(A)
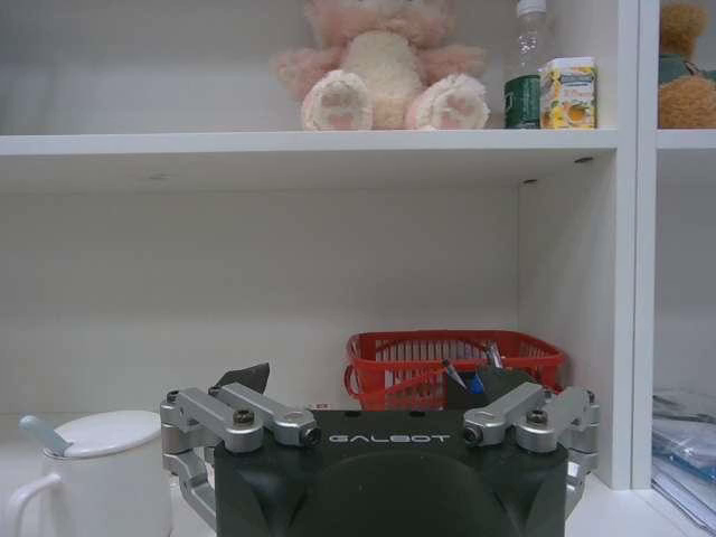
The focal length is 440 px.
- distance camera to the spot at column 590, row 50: 44.9 cm.
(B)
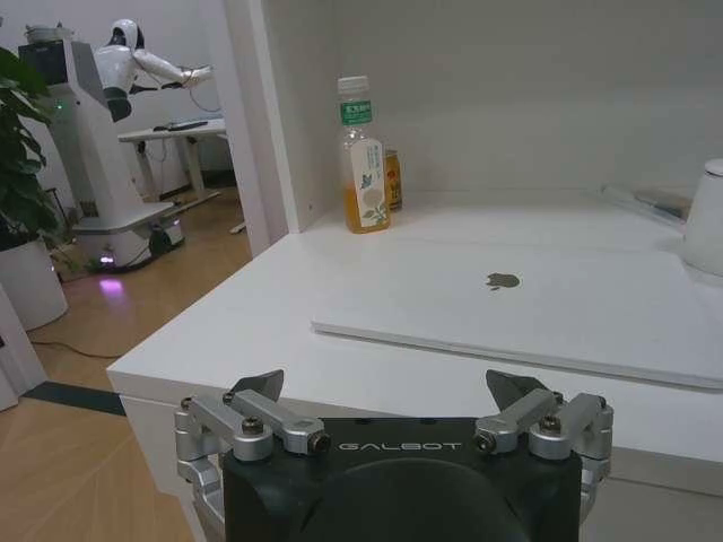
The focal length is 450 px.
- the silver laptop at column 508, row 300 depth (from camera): 38.8 cm.
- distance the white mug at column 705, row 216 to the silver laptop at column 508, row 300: 21.0 cm.
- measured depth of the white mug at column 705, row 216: 41.3 cm.
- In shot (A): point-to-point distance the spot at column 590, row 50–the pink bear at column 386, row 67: 21.2 cm.
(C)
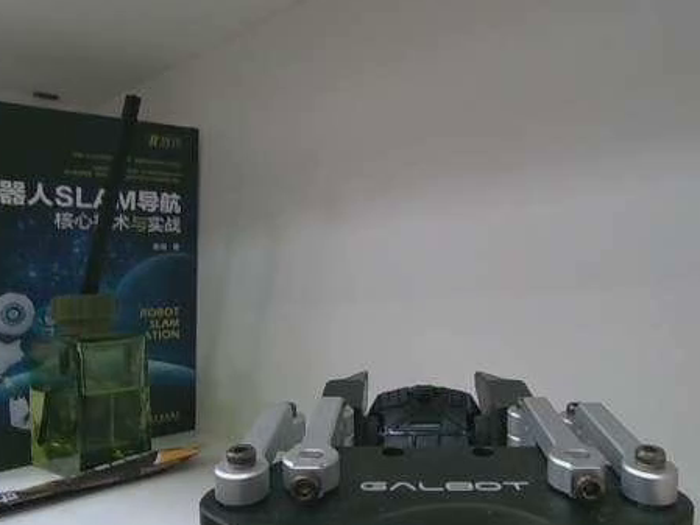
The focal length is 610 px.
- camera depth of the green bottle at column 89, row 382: 39.5 cm.
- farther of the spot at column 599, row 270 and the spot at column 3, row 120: The spot at column 3, row 120.
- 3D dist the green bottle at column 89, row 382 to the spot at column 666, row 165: 35.4 cm.
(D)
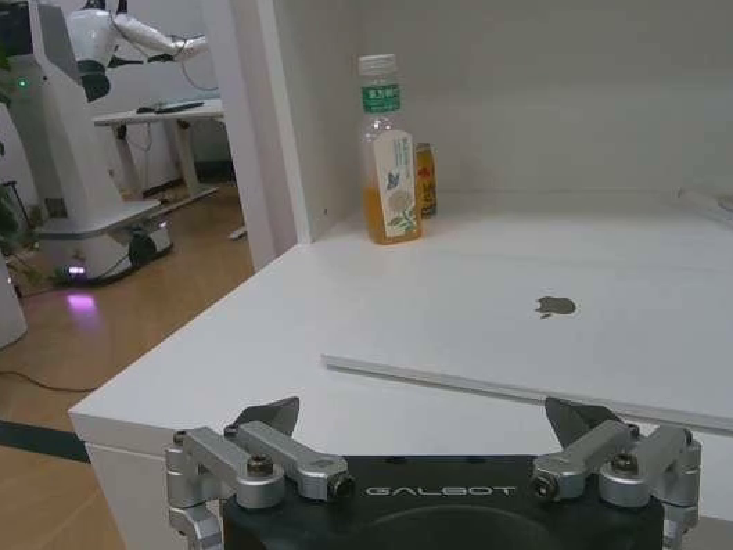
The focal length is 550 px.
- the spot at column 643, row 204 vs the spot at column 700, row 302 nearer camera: The spot at column 700, row 302.
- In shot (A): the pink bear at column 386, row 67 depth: 49.6 cm.
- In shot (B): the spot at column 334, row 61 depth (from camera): 74.7 cm.
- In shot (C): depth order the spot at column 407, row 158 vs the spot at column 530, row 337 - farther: The spot at column 407, row 158.
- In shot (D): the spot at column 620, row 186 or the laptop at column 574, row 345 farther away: The spot at column 620, row 186.
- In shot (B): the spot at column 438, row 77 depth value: 72.5 cm.
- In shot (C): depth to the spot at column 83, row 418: 39.0 cm.
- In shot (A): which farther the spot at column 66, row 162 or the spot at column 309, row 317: The spot at column 309, row 317.
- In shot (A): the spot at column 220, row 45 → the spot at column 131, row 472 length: 56.7 cm.
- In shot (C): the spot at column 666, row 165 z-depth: 27.2 cm.
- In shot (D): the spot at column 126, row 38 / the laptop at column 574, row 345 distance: 307.7 cm.
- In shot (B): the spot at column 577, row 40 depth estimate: 64.6 cm.
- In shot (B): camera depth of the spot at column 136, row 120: 377.4 cm.
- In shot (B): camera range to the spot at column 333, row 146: 75.8 cm.
